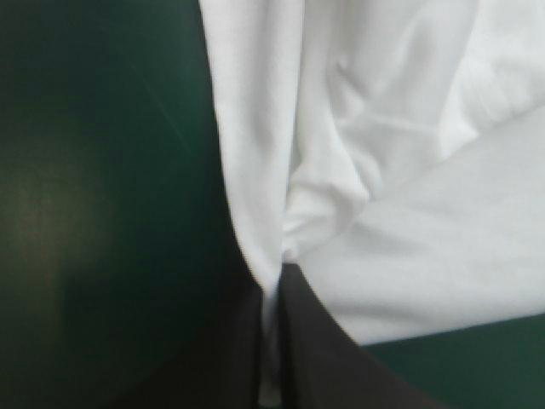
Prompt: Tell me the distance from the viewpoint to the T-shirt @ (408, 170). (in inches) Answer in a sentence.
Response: The z-distance from the camera to the T-shirt @ (408, 170) is 4.7 inches.

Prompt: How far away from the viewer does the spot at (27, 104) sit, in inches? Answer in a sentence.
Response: The range from the camera to the spot at (27, 104) is 4.4 inches.

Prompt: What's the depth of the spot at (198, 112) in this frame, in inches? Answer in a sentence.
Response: The distance between the camera and the spot at (198, 112) comes out to 4.4 inches.

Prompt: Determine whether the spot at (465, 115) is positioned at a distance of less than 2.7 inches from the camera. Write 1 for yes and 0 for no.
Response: 0

